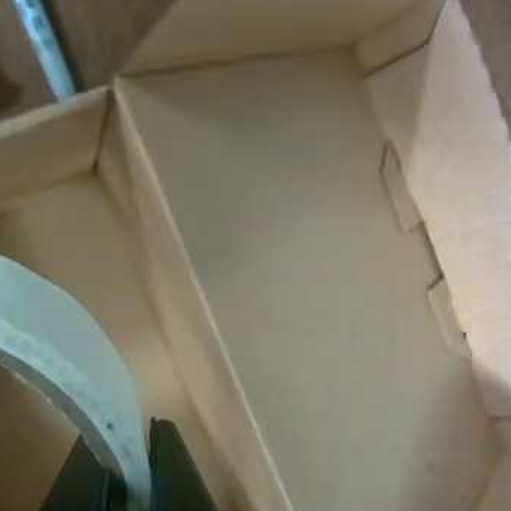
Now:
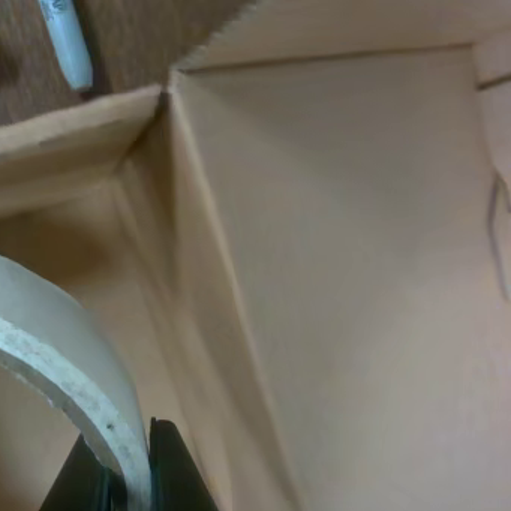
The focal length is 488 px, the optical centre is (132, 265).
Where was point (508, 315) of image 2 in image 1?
[405, 243]
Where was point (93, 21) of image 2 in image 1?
[74, 53]
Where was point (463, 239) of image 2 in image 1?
[358, 186]
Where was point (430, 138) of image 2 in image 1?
[322, 114]
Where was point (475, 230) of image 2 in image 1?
[369, 179]
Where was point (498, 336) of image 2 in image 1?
[395, 258]
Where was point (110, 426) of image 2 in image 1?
moved
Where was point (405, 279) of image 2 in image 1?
[304, 212]
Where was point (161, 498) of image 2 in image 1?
on the gripper
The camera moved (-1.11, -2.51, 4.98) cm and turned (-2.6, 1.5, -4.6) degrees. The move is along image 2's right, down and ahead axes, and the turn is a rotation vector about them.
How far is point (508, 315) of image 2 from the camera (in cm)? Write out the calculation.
In image 1: (405, 243)
Lens distortion: too large to triangulate
Depth by eye ~ 15.4 cm
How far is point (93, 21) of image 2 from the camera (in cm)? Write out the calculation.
In image 1: (74, 53)
Lens distortion: small
Corrected for the turn = (74, 53) rotated by (2.6, -1.5, 4.6) degrees = (78, 21)
Parallax in x = 78 - 93 = -15 px
Pixels from centre = 78 - 132 = -54 px
Depth = (focal length * move right - pixels from centre * move ahead) / parallax = (488 * (-1.11) - (-54) * 4.98) / (-15) = (-541.68 - (-268.92)) / (-15) = -272.76 / (-15) = 18.2 cm
